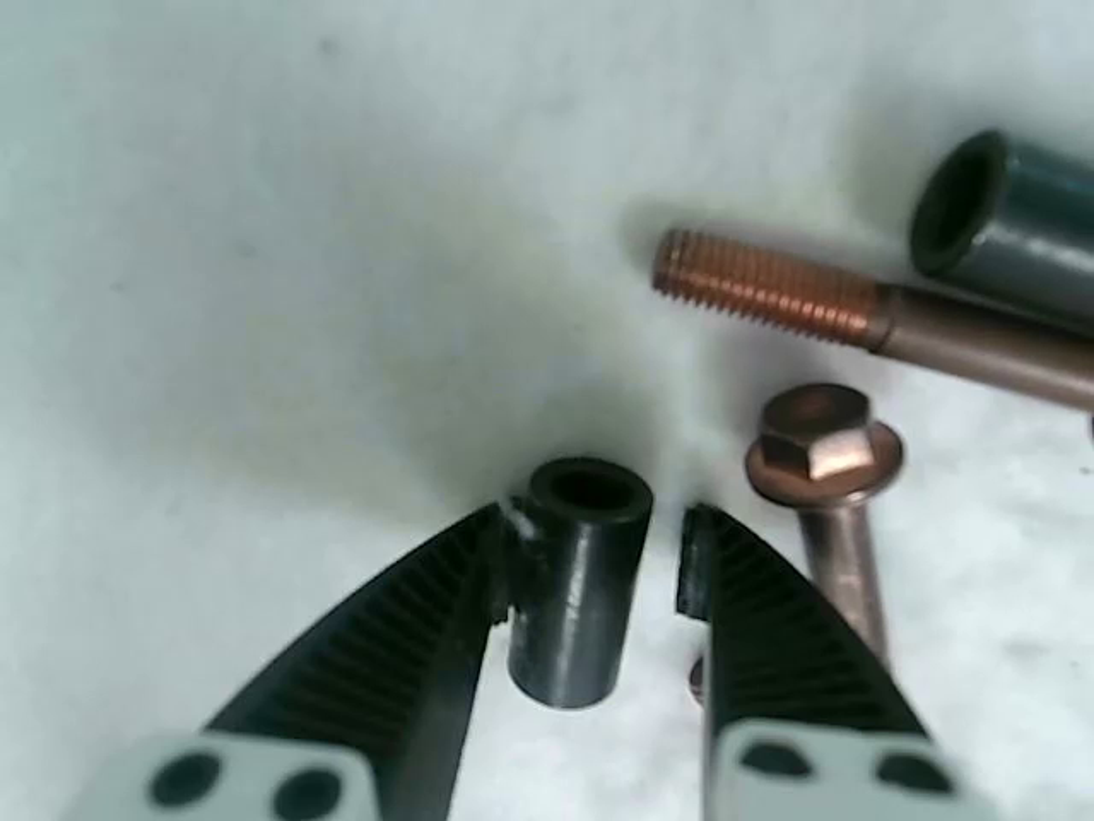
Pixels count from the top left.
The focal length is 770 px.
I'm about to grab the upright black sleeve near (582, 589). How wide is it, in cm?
1.8
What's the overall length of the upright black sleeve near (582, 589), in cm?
3.9
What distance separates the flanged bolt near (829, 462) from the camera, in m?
0.100
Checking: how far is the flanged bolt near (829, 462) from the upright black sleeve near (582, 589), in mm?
39
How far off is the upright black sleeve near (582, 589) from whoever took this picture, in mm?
111
